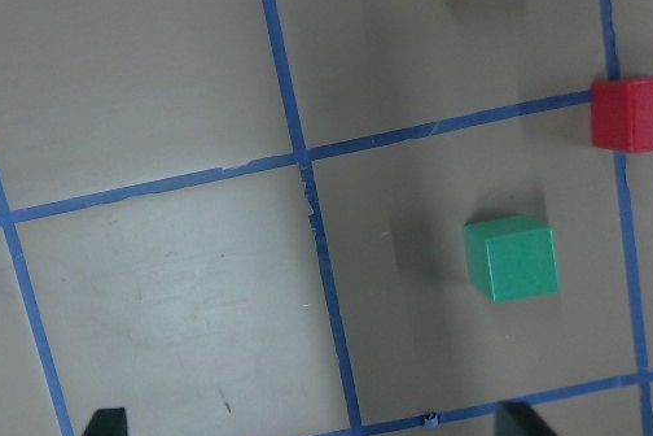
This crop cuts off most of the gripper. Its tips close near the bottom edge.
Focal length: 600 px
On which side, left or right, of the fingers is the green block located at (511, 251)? right
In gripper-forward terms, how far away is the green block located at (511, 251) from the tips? approximately 270 mm
